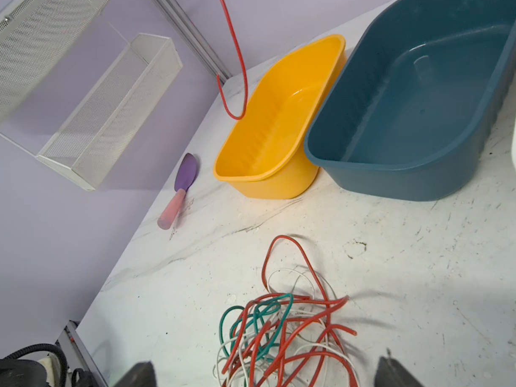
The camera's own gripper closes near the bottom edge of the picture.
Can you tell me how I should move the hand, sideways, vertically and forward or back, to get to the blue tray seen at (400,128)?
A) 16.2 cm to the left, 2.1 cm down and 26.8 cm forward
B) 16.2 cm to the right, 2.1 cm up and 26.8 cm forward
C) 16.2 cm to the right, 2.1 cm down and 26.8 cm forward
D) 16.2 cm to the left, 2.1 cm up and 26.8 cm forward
B) 16.2 cm to the right, 2.1 cm up and 26.8 cm forward

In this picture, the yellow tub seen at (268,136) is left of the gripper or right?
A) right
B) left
A) right

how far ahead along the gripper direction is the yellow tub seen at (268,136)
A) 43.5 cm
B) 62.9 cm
A) 43.5 cm

